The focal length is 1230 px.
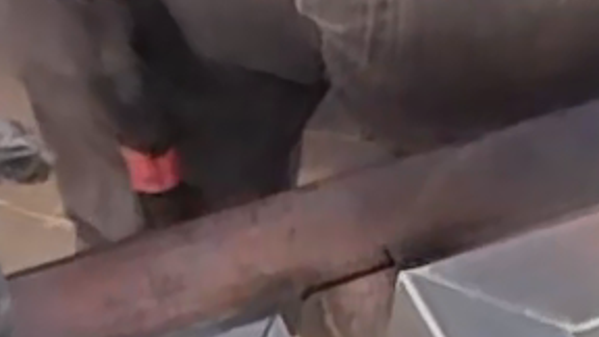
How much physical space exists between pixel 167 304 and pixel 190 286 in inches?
0.47

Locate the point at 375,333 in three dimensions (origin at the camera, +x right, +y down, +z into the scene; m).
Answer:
(0.027, 0.059, 0.437)

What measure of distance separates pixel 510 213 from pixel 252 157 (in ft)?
0.896

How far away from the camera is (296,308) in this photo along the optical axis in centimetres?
45.9

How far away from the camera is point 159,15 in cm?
62.0

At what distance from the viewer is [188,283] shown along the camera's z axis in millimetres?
463

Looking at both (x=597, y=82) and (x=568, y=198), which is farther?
(x=597, y=82)

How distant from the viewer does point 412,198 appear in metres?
0.494

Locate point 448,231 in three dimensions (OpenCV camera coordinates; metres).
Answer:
(0.058, 0.025, 0.479)

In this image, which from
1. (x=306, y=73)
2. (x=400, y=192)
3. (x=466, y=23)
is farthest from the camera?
(x=306, y=73)

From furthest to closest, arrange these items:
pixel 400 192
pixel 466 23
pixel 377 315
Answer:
pixel 466 23 > pixel 400 192 > pixel 377 315

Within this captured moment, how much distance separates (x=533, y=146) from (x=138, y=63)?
21.2 centimetres

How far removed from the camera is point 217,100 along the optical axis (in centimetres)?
66.7

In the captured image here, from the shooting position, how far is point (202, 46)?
2.005 feet

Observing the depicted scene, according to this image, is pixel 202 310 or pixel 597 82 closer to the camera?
pixel 202 310

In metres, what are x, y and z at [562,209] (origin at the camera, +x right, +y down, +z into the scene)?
(0.106, 0.016, 0.494)

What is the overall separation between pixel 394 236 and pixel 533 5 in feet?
0.470

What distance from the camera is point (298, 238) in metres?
0.478

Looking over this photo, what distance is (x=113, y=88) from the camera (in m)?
0.624

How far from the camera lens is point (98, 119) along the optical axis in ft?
2.036

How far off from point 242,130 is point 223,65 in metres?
0.068

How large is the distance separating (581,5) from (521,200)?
0.115 metres
